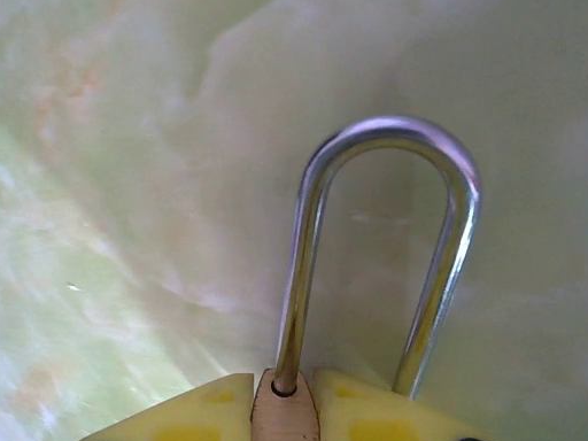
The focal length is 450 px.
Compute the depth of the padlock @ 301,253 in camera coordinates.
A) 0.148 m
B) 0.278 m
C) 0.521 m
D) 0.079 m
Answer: D
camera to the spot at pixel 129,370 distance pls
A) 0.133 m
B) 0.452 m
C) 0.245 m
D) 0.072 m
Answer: A
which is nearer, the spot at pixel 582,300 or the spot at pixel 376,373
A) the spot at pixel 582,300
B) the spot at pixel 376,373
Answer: A
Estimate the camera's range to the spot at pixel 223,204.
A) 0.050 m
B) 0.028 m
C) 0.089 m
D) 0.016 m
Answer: C
